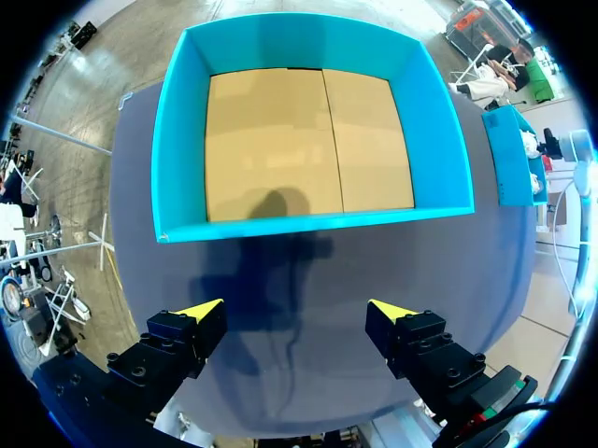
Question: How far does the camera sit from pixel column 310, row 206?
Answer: Somewhere near 29.9cm.

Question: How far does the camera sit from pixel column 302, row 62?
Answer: Somewhere near 26.1cm.

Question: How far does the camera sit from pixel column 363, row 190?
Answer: Somewhere near 30.6cm.

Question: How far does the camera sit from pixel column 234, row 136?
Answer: Somewhere near 27.9cm.

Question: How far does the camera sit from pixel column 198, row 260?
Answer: Somewhere near 28.9cm.

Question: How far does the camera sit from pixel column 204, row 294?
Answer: Somewhere near 29.4cm.

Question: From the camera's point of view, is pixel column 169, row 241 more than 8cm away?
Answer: Yes

